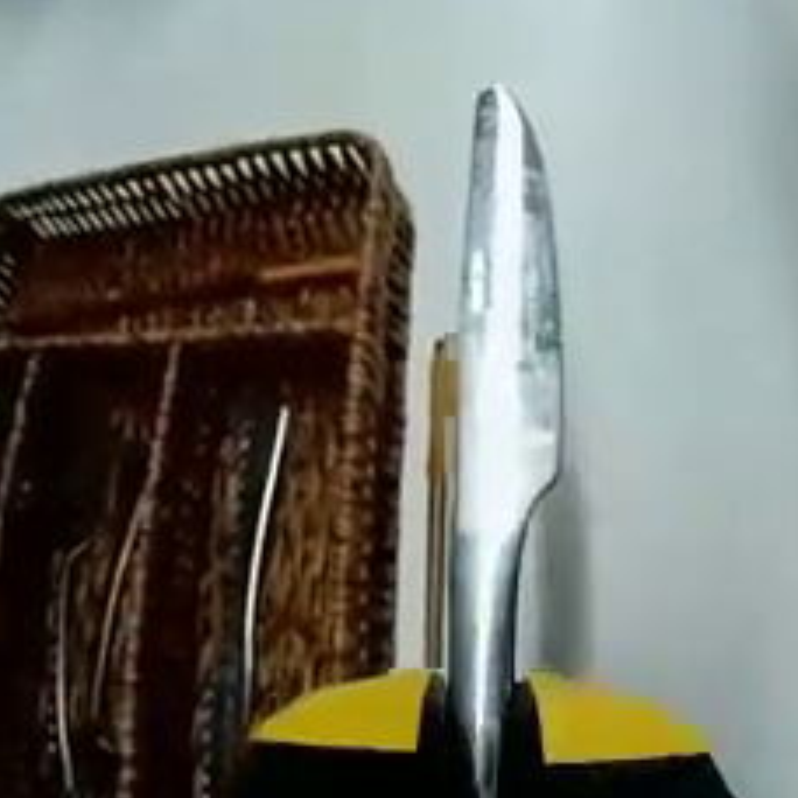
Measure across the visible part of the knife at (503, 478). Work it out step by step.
Real size ≈ 1.7 cm
Edges: (456, 477), (554, 481)
Size in the image = sqrt((554 - 456)^2 + (481 - 477)^2) = 98 px
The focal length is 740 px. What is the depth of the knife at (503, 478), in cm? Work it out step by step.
Distance from the camera = focal length * real size / size in the image = 740 * 1.7 / 98 = 12.8 cm
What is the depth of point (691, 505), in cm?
27.4
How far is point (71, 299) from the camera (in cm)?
36.8
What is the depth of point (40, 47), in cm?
51.9
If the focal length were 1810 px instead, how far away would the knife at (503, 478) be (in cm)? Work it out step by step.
Distance from the camera = focal length * real size / size in the image = 1810 * 1.7 / 98 = 31.4 cm
